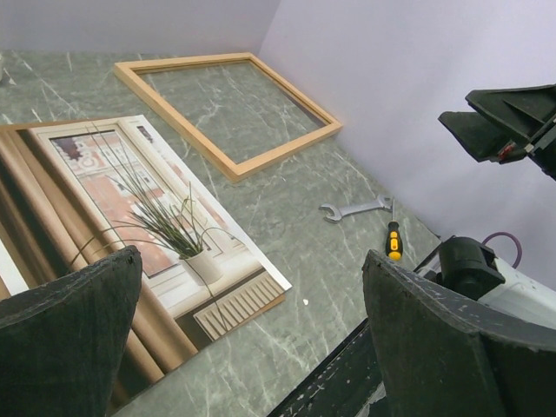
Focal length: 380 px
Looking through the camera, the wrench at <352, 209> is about 74.1 cm away.
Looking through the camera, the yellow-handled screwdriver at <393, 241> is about 69.2 cm away.
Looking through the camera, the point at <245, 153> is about 72.2 cm away.
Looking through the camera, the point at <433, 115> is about 81.4 cm away.
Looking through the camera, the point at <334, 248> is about 64.4 cm away.
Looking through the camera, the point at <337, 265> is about 61.8 cm away.
